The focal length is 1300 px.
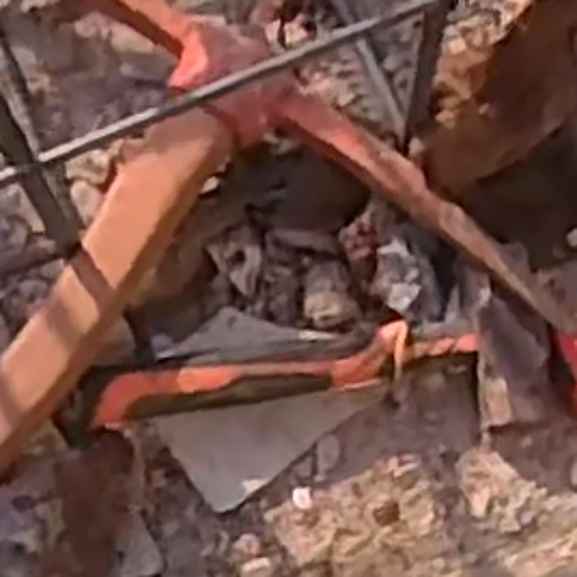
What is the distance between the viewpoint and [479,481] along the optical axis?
31.15 inches

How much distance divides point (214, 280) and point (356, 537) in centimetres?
18.0

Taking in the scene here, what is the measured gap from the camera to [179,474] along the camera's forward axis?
31.14 inches

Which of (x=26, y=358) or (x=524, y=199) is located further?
(x=524, y=199)

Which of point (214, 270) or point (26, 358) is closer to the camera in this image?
point (26, 358)

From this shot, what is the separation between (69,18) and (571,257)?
364mm

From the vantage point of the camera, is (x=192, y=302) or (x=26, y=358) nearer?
(x=26, y=358)

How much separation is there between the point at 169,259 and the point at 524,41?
25.2 centimetres

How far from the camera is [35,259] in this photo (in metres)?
0.84

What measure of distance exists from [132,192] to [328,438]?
0.628 feet

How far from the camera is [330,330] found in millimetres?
808

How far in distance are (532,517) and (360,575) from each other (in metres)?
0.11

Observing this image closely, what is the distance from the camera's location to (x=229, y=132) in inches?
30.36

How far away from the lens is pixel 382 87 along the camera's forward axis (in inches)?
33.39

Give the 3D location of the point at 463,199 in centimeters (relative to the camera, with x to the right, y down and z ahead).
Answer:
(10.3, -5.3, 76.4)

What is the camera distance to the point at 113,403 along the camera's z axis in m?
0.76

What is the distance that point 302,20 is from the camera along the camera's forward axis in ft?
2.86

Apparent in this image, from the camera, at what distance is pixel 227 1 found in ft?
2.89

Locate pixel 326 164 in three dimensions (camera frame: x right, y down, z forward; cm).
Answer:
(2.3, -7.7, 81.0)

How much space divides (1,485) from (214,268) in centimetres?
18.8

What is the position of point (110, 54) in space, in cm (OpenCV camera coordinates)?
(-11.7, -15.3, 85.5)
